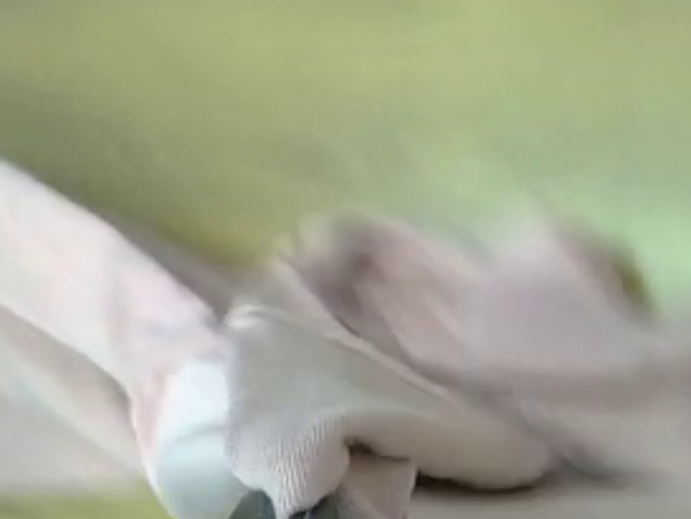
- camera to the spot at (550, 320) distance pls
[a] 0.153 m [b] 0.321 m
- b
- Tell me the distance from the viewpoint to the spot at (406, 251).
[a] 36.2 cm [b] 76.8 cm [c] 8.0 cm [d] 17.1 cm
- a
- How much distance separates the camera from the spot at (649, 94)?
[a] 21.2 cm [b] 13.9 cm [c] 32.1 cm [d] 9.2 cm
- c
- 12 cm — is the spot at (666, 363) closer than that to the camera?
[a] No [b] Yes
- a
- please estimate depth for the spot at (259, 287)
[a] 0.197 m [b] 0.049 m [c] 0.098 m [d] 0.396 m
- d
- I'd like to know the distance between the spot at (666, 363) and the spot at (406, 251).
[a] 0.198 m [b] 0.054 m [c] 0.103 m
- c
